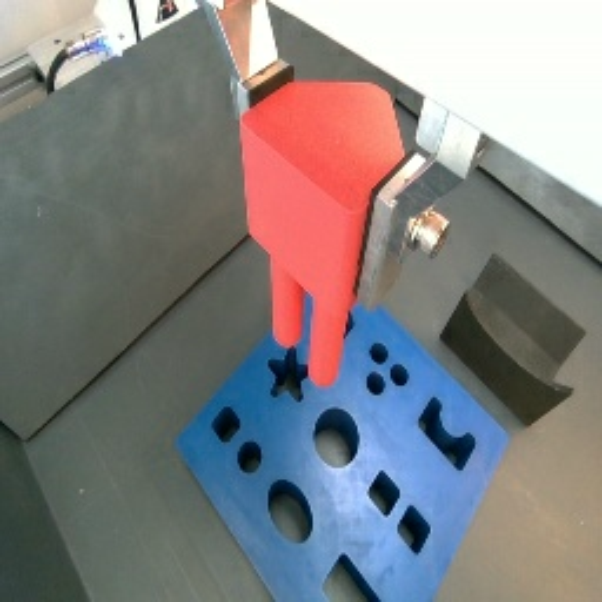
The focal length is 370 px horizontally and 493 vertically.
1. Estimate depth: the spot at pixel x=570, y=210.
The spot at pixel x=570, y=210 sits about 0.508 m away.
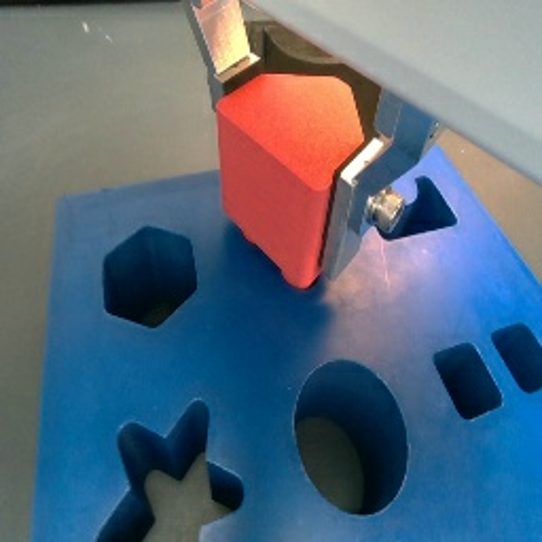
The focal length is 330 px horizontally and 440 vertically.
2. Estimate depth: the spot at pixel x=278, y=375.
The spot at pixel x=278, y=375 sits about 0.130 m away.
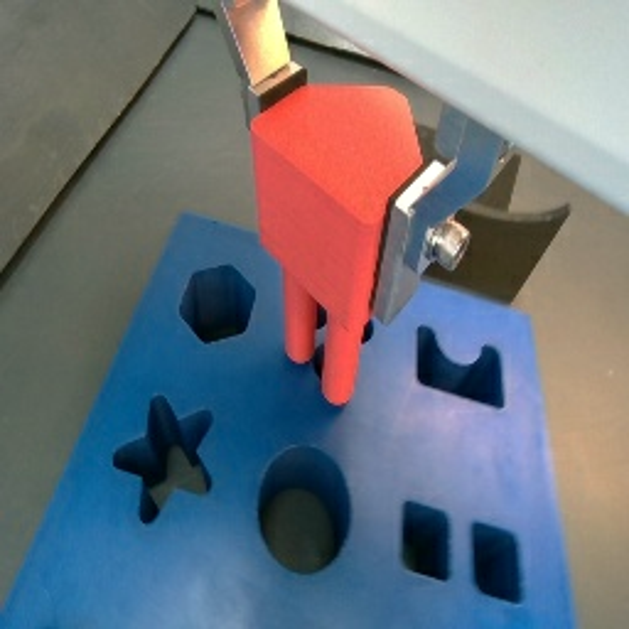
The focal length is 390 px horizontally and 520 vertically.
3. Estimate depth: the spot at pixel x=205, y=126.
The spot at pixel x=205, y=126 sits about 0.368 m away.
